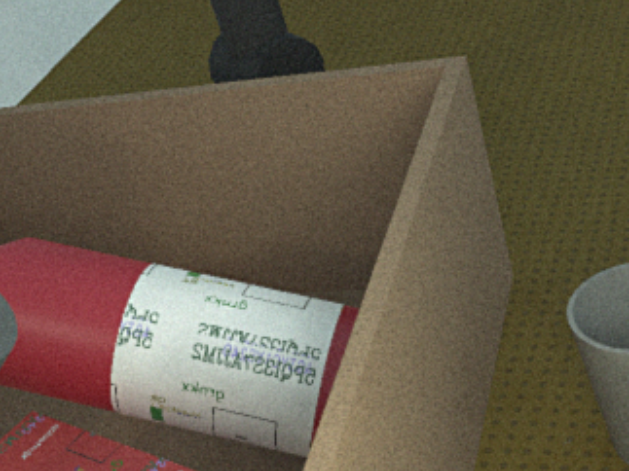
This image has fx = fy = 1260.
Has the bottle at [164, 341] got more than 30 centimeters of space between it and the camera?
yes

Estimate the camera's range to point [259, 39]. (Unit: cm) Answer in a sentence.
From the viewpoint of this photo, point [259, 39] is 93.3 centimeters away.

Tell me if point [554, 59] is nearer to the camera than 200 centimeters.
yes

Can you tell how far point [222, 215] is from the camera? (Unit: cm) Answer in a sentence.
Point [222, 215] sits 88.4 centimeters from the camera.

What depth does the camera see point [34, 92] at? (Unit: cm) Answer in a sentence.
In this image, the depth of point [34, 92] is roughly 135.3 centimeters.

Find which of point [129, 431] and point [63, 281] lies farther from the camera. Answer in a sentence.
Measured from the camera, the farther of point [129, 431] and point [63, 281] is point [129, 431].

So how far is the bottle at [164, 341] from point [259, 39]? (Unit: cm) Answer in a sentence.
The 3D distance between the bottle at [164, 341] and point [259, 39] comes to 31.4 centimeters.

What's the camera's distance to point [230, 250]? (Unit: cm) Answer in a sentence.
In this image, the depth of point [230, 250] is roughly 90.1 centimeters.

